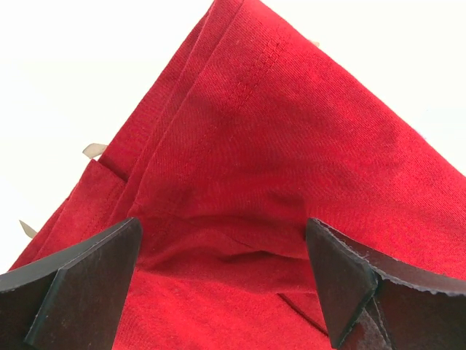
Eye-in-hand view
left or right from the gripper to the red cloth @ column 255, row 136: Right.
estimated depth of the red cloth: 14 cm.
